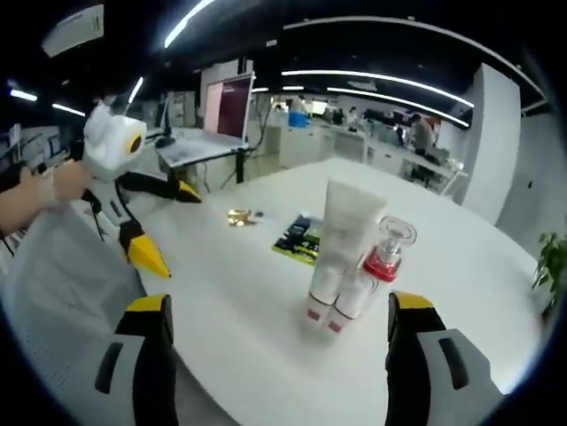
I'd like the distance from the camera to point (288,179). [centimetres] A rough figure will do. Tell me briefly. Somewhere near 70 centimetres.
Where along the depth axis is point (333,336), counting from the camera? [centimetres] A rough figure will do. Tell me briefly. 18 centimetres, roughly.
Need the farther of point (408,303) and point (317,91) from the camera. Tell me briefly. Farther: point (317,91)
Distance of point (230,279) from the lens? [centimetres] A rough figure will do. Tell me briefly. Its depth is about 29 centimetres.
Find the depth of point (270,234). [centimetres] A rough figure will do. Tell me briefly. The depth is 40 centimetres.
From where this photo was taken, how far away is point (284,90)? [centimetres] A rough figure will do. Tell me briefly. Somewhere near 468 centimetres.
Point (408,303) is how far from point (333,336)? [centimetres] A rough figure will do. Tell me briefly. That's roughly 14 centimetres.
